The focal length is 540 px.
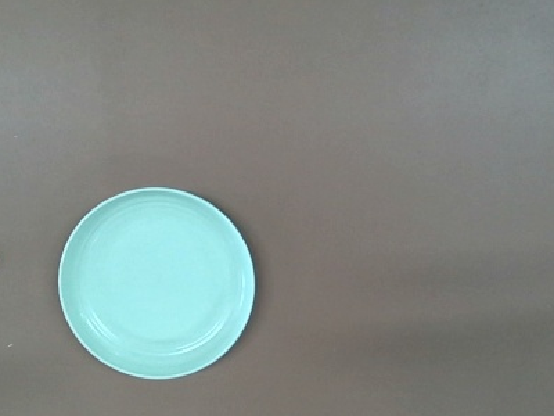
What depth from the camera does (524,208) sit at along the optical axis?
58.1 cm

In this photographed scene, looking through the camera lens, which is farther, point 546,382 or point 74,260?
point 546,382

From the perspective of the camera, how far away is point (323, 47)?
0.546 m

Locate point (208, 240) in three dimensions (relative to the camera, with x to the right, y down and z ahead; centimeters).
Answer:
(-7.1, 3.4, 54.7)

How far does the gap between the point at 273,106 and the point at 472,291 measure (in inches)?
11.25

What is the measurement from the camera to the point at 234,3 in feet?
1.750

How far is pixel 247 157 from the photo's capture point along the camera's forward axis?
54.9 cm

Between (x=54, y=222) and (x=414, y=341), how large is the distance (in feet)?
1.318

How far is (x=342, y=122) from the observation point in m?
0.555

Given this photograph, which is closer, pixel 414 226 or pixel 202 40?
pixel 202 40

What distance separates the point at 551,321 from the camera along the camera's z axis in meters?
0.595

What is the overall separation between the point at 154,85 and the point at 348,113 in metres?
0.196

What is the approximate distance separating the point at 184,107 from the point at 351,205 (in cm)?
19.6

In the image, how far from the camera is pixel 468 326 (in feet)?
1.928

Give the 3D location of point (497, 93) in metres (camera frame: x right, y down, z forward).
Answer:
(0.218, -0.113, 0.567)

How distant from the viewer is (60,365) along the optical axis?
0.551 m

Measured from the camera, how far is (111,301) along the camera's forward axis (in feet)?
1.784

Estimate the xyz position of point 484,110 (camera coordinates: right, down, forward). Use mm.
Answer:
(205, -97, 567)

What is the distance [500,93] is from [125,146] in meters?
0.379

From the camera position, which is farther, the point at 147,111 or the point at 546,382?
the point at 546,382

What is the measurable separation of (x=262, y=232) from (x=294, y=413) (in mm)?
205
